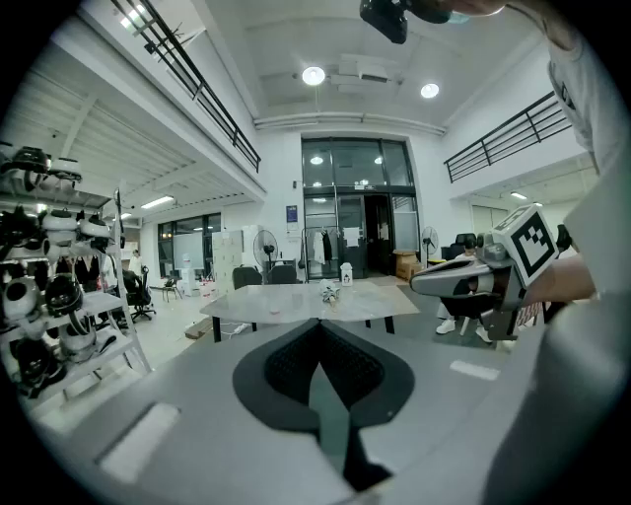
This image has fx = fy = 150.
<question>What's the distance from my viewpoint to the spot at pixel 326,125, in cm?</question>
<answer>365.9 cm</answer>
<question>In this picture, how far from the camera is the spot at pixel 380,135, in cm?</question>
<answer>377.3 cm</answer>
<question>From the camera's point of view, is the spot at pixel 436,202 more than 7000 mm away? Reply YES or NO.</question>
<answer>NO</answer>
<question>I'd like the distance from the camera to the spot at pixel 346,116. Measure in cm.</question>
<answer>335.3 cm</answer>
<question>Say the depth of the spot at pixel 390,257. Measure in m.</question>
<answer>4.011 m</answer>
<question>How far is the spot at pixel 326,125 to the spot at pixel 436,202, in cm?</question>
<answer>399.1 cm</answer>
